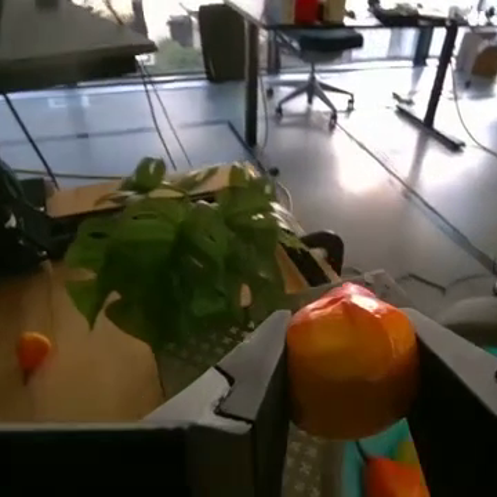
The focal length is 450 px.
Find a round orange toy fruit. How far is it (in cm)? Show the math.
Pixel: (349, 354)
Endpoints: (353, 285), (353, 439)
Span in pixels = 439 - 285 = 154 px
Real span ≈ 3.1 cm
Distance from the camera = focal length * real span / span in pixels = 450 * 3.1 / 154 = 9.1 cm
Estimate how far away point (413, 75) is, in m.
3.926
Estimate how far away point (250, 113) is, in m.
2.638
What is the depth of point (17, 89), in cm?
81.0
